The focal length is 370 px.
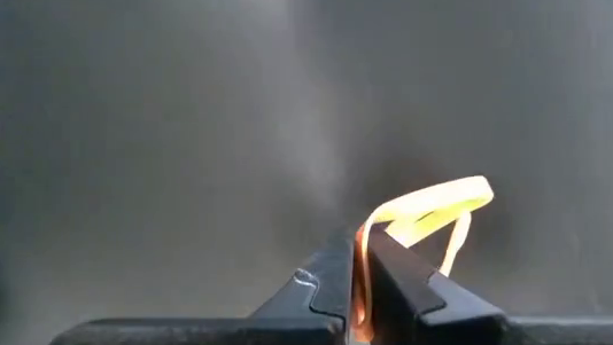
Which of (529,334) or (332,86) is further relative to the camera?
(332,86)

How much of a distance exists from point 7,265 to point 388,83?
0.729 ft

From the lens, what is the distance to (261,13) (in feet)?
0.590

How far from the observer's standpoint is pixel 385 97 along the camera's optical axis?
167mm

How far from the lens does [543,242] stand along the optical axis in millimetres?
153

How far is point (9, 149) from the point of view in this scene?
21.0 cm

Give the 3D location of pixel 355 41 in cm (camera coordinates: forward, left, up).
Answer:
(17.0, -2.2, 5.9)

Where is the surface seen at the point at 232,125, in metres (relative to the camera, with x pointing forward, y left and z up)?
(0.182, 0.035, 0.022)

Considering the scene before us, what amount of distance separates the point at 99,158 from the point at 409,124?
0.512 ft

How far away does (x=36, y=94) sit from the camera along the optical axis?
0.678 ft

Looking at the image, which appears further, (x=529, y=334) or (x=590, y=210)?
(x=590, y=210)

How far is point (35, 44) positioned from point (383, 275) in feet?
0.741

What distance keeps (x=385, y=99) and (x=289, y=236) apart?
76mm

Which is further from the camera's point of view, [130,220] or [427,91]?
[130,220]

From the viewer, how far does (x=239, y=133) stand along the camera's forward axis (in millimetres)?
181

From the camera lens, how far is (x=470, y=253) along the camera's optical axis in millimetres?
159

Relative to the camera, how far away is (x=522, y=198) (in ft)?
0.507

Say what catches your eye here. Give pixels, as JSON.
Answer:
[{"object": "orange rubber band", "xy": [426, 218]}]
